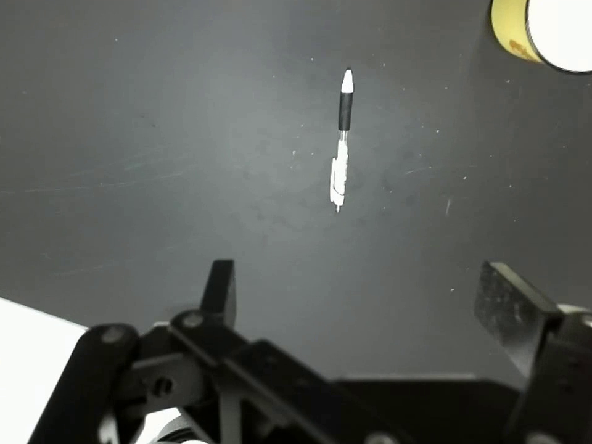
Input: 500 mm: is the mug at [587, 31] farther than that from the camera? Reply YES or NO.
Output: NO
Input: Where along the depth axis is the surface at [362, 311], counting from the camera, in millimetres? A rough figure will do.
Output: ~524 mm
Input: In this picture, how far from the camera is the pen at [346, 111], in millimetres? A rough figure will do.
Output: ~430 mm
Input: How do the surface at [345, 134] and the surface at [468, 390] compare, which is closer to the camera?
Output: the surface at [468, 390]
